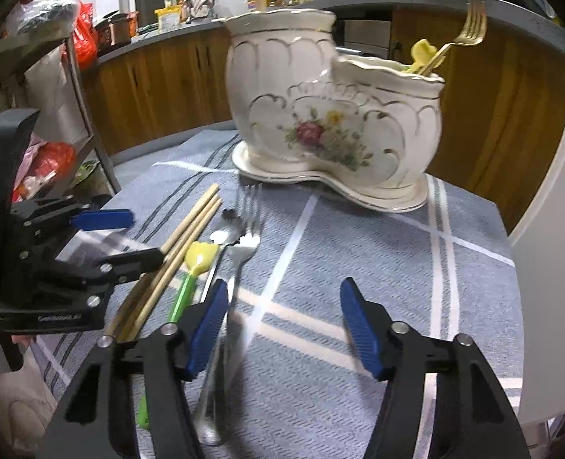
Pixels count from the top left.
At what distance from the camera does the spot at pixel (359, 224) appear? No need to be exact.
~18 centimetres
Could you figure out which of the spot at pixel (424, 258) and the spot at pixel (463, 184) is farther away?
the spot at pixel (463, 184)
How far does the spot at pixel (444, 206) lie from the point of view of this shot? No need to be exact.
~19 centimetres
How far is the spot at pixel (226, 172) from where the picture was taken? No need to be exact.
~23 centimetres
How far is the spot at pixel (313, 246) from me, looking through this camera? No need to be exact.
~17 centimetres
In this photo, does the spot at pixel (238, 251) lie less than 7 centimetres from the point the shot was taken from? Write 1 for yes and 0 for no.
0
